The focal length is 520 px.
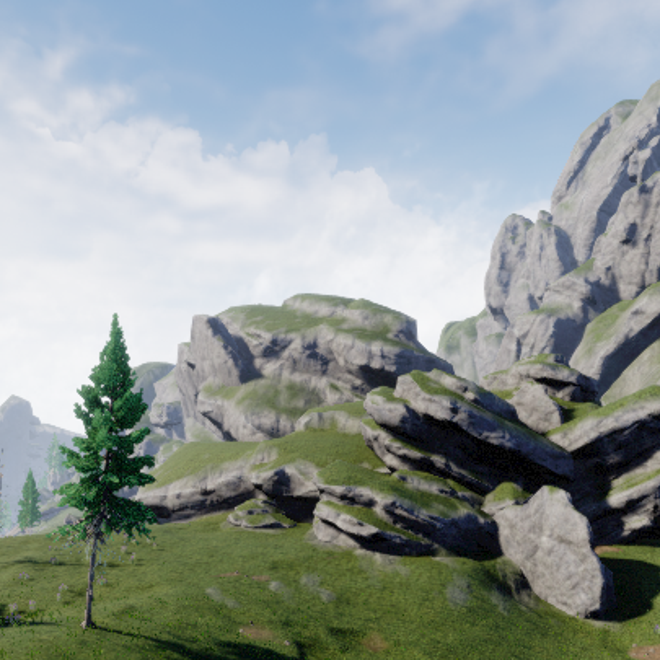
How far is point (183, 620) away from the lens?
2677 cm

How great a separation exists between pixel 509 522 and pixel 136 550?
1202 inches

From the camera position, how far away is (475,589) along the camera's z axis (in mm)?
38146

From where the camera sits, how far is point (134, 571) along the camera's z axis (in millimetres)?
34254

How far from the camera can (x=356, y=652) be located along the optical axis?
1126 inches

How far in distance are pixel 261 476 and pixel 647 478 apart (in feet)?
111

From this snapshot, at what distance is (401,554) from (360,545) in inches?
130

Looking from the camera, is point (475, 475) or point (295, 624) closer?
point (295, 624)

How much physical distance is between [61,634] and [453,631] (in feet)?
77.1

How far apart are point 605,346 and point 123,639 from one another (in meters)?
79.7

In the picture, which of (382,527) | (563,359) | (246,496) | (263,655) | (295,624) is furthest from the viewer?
(563,359)

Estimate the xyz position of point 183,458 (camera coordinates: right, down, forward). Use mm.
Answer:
(-17973, 15951, 60613)

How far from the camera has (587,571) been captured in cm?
3907

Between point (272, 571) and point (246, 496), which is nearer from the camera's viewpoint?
point (272, 571)

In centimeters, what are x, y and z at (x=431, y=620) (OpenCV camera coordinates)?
(637, 1900, 3371)

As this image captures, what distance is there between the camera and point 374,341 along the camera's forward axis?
74733mm

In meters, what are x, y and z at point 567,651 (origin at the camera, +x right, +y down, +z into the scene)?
(14.84, 20.57, 33.97)

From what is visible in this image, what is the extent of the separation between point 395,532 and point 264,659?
63.5 feet

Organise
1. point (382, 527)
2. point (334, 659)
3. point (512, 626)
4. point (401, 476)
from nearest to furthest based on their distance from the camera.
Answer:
point (334, 659), point (512, 626), point (382, 527), point (401, 476)

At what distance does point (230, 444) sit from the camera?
65.7 metres

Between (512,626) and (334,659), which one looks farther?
(512,626)

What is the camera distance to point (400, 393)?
5278 cm

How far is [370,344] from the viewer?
242ft
